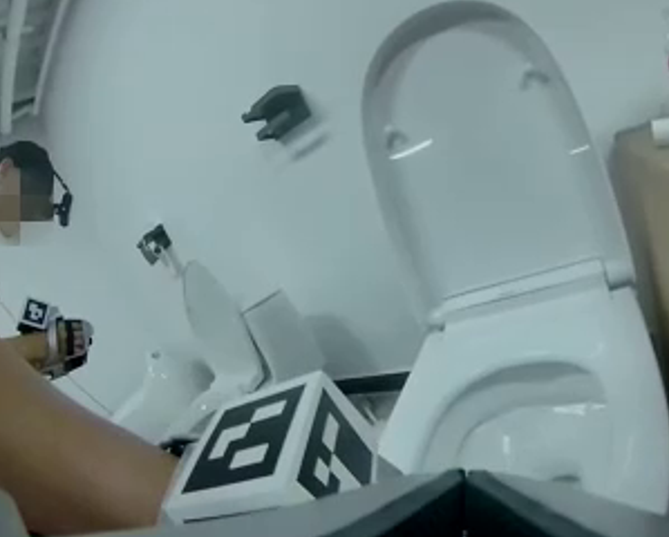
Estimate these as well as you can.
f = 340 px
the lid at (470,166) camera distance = 20.6in.
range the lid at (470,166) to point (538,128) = 5.0in.
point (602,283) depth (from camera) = 15.6in.
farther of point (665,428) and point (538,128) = Point (538,128).
